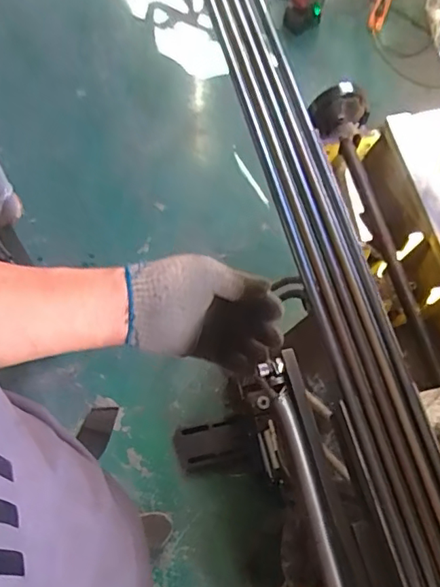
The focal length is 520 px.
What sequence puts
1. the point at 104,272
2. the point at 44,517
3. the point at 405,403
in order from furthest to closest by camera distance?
the point at 104,272, the point at 405,403, the point at 44,517

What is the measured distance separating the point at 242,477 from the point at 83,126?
1.394m

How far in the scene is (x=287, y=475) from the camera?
1.228 metres

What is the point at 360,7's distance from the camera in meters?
2.328

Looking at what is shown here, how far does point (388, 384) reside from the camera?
406 millimetres

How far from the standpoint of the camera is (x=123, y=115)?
213.2cm

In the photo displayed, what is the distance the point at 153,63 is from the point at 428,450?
6.892 ft

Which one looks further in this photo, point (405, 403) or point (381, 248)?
point (381, 248)

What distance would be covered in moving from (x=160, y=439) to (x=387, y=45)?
5.508ft

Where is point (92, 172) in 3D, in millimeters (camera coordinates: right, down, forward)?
(-450, -369, 2052)

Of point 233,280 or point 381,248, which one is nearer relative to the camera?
point 233,280

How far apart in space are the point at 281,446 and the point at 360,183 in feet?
2.045

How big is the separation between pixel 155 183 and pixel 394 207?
1006 mm

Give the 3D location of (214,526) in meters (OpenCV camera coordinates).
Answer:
(-0.018, 0.690, 1.391)

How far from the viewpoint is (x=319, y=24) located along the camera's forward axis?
229.1 cm

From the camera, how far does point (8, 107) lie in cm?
213.8

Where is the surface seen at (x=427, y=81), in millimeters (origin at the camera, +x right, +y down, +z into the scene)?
(751, -692, 2184)

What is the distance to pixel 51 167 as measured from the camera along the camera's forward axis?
2074mm

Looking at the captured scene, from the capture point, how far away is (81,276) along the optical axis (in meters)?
0.511

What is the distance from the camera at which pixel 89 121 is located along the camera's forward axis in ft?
7.023

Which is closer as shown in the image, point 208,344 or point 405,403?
point 405,403

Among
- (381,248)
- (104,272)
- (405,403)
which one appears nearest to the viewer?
(405,403)

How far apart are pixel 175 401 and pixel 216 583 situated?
21.97 inches
